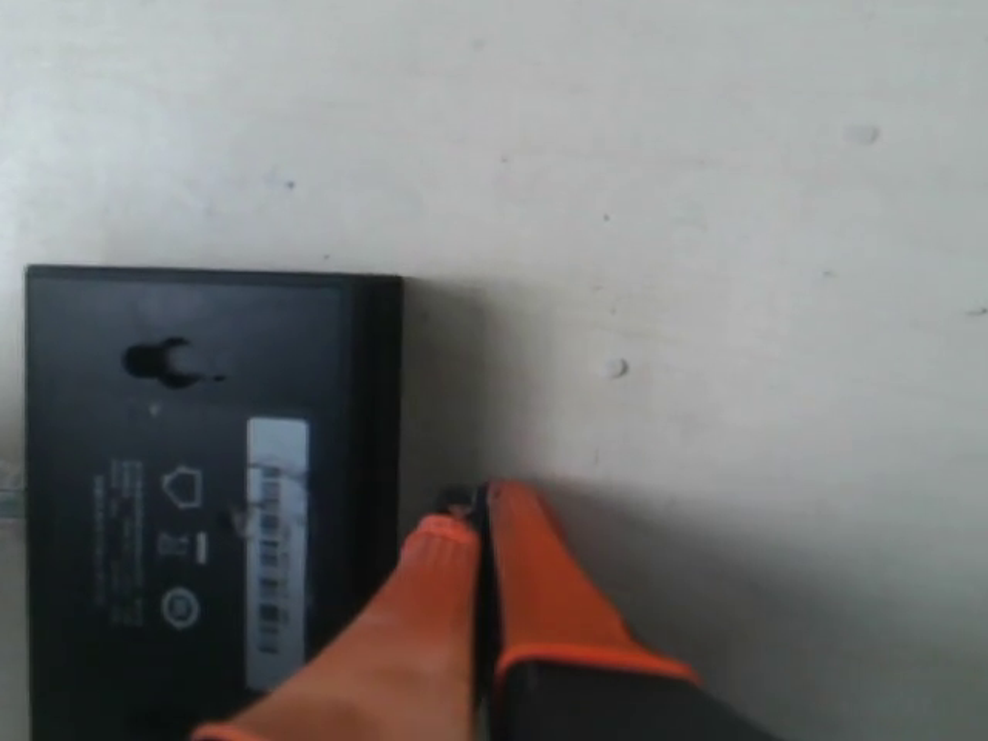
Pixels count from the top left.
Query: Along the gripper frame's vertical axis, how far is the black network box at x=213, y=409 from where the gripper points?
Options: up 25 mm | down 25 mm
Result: up 25 mm
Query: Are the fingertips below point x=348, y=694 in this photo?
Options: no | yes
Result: no
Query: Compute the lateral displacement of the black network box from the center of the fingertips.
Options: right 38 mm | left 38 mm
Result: left 38 mm
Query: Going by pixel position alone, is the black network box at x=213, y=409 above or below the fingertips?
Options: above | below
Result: above
